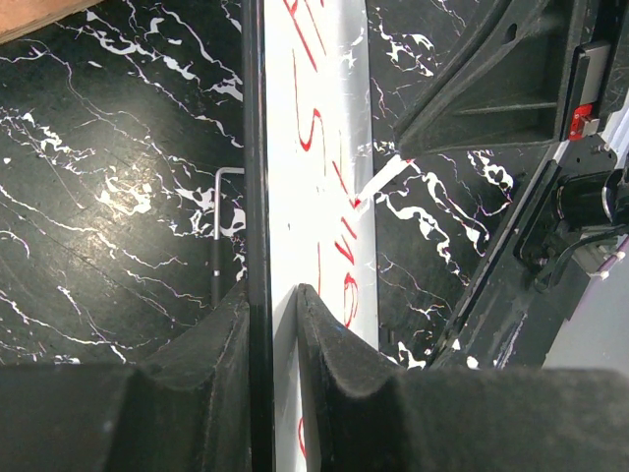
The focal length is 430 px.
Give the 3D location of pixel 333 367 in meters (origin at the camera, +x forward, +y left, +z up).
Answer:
(0.075, -0.003, -0.023)

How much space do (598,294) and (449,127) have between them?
0.431 metres

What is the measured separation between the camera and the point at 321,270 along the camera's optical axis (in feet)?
0.603

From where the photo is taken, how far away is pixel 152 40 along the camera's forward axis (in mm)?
345

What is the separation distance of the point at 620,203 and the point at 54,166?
51.3cm

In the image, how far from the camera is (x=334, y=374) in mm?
71

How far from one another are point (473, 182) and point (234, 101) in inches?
10.64

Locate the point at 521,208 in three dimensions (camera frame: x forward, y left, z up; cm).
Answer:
(49.9, -23.4, 3.1)

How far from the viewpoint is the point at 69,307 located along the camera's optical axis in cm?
31.1

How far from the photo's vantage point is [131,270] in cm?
33.0

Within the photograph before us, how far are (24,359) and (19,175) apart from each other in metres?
0.138

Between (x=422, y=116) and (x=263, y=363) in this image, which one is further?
(x=422, y=116)

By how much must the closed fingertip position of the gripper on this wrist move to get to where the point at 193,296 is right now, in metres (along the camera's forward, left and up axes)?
(0.200, 0.088, -0.031)

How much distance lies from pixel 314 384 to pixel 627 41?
21.2 cm

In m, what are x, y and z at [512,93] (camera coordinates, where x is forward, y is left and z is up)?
(0.225, -0.101, 0.073)

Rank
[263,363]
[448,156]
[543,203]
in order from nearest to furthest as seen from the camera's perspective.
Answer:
[263,363]
[448,156]
[543,203]

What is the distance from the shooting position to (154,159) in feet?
1.120

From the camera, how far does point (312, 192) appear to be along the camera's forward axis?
17.3 centimetres

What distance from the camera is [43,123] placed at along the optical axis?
1.015ft

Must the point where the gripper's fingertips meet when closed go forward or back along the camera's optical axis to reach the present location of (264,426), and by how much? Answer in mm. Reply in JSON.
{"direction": "back", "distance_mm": 39}

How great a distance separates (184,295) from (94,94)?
0.176 metres

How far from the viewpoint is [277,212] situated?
12.5cm

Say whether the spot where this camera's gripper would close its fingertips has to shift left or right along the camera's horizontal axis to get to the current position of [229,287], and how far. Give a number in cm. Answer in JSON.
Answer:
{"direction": "left", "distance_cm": 5.9}

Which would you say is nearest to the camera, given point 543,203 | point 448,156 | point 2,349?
point 2,349

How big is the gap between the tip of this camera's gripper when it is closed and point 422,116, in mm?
144

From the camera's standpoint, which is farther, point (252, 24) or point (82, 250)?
point (82, 250)
